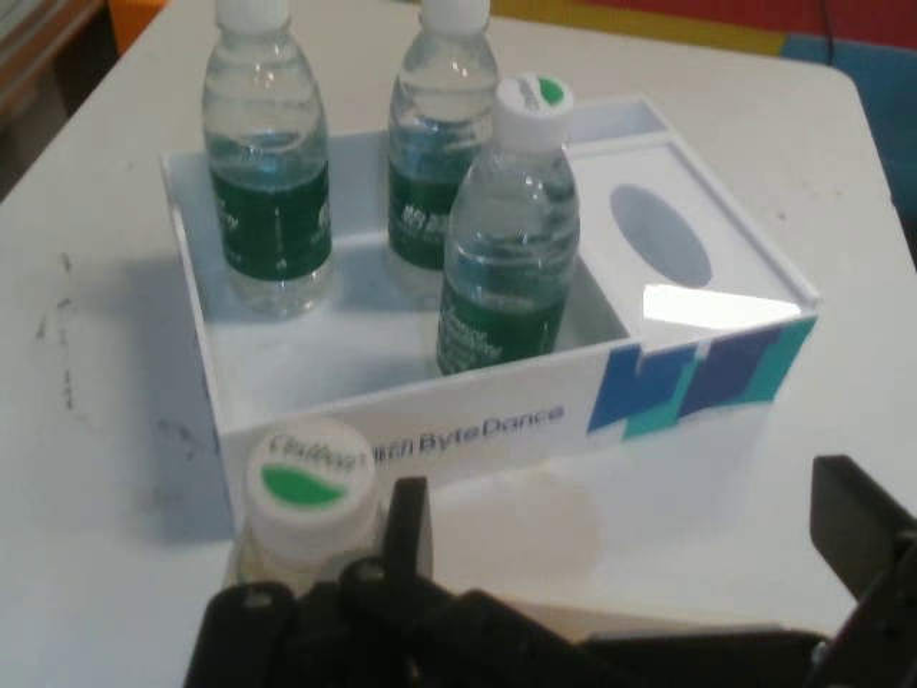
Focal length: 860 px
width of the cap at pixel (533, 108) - 1.1 in
